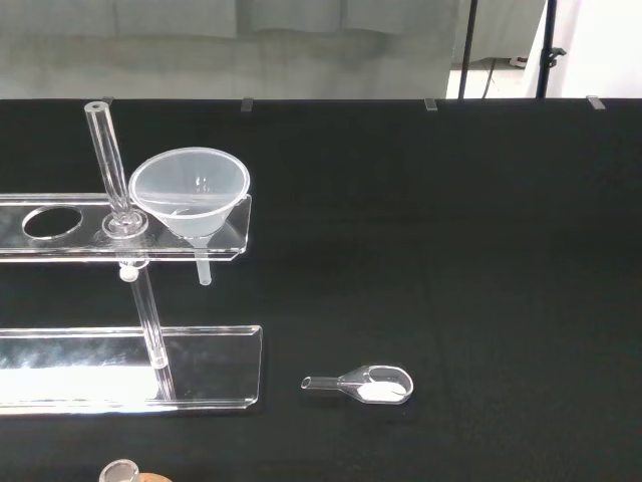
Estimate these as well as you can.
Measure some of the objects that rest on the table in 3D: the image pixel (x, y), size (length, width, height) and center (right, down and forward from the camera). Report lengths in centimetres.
1. clear plastic scoop: [384, 385], [10.6, 2.8, 1.9], [3.5, 14.0, 58.9] cm

